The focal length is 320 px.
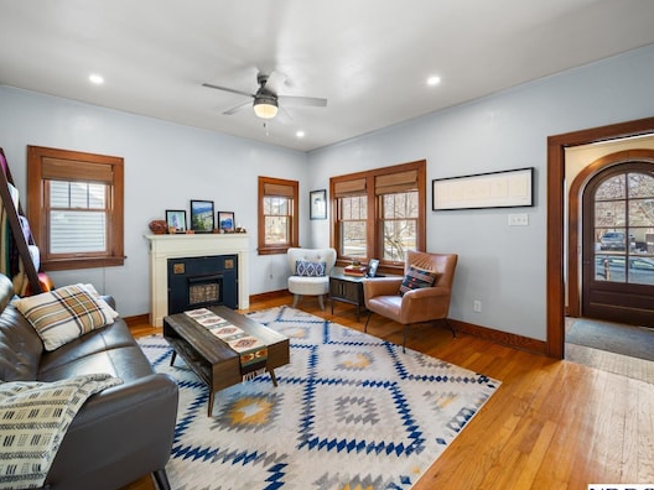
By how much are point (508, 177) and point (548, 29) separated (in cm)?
134

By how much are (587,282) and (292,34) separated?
4.82 m

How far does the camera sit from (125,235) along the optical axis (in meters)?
3.89

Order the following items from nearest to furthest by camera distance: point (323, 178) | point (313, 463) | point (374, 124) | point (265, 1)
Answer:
point (313, 463) < point (265, 1) < point (374, 124) < point (323, 178)

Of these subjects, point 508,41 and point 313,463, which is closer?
point 313,463

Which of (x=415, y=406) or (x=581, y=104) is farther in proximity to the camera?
(x=581, y=104)

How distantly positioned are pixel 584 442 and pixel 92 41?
4287 mm

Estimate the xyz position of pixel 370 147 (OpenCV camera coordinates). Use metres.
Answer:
(0.64, -1.43, 4.80)

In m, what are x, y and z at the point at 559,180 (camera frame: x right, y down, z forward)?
(2.15, -0.60, 3.09)

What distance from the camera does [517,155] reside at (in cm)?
336

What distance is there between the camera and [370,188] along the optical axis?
4808 millimetres

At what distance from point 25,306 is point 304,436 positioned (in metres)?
2.08

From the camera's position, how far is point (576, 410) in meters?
2.21

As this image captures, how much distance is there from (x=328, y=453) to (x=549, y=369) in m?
2.21

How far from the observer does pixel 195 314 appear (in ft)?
9.31

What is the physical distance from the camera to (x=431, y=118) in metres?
4.04

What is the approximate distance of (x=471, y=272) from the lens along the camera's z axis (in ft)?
12.1

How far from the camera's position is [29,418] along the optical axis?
0.98 m

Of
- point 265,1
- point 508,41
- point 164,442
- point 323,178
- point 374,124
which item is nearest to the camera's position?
point 164,442

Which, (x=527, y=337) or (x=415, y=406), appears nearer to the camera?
(x=415, y=406)

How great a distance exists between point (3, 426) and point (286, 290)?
4714mm

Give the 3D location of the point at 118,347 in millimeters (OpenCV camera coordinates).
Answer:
(-1390, 680, 2041)

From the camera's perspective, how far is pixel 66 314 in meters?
2.18
